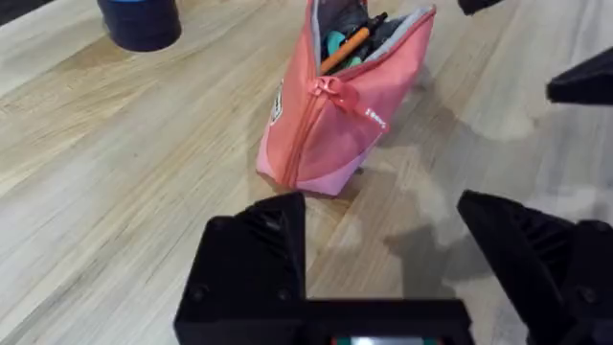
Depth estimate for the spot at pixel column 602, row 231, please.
149 millimeters

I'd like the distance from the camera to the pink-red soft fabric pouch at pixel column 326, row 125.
246 millimeters

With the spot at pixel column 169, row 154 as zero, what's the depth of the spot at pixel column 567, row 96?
-179 millimeters

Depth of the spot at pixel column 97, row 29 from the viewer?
382 millimeters

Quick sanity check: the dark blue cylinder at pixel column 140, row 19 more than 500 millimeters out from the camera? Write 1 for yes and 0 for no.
0

